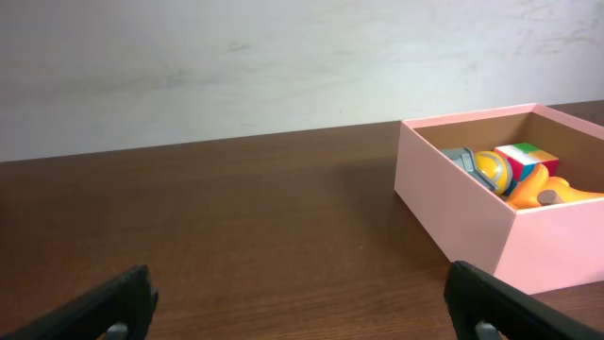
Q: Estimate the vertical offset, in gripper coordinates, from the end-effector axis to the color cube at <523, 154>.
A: down by 7.8 cm
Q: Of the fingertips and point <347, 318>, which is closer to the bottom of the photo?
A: point <347, 318>
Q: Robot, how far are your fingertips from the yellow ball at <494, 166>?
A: 35.2 cm
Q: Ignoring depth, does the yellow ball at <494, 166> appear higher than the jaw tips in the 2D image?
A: yes
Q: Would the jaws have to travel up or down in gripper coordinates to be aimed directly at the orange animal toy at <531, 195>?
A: down
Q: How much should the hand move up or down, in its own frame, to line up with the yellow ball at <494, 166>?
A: down by 8.2 cm
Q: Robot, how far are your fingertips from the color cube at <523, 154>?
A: 40.6 cm
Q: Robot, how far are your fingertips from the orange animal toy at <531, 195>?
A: 28.9 cm
